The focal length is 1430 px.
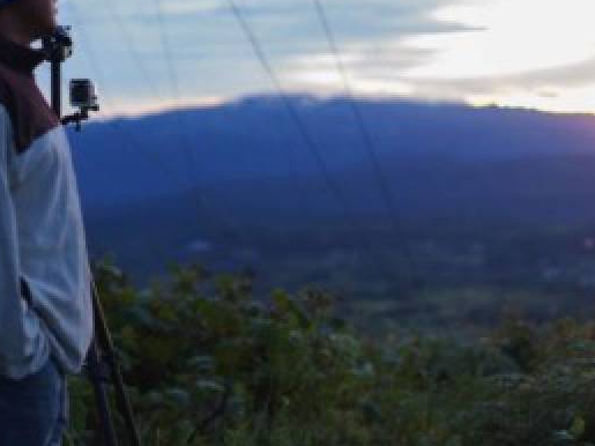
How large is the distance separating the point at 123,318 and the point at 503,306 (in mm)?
6184

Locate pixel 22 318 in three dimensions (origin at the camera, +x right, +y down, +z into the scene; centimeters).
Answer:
(-67, 24, 349)

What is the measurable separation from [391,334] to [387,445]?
13.7 ft

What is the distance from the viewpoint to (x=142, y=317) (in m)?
8.79

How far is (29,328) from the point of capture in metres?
3.54

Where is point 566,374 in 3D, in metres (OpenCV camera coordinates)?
(1.45, 0.82, 8.02)

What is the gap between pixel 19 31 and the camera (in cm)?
383

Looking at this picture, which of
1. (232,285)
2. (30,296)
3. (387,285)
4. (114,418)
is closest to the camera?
(30,296)

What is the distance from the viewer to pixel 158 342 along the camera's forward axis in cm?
881

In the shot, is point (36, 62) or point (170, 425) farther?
point (170, 425)

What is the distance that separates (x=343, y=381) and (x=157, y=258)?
6845 centimetres

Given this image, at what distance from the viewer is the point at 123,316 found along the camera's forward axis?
881cm

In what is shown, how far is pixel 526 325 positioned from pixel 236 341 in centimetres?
417

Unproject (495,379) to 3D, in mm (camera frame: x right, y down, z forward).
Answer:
(1156, 920, 8688)

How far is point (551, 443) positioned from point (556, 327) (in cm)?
496

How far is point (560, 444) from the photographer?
24.6ft

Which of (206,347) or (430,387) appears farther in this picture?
(430,387)

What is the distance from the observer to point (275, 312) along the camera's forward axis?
9678mm

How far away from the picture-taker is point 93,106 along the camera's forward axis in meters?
4.84

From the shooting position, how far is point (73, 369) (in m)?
3.79

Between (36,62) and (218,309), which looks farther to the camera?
(218,309)

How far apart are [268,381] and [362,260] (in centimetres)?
6459

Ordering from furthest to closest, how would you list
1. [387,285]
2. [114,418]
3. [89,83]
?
[387,285] > [114,418] > [89,83]
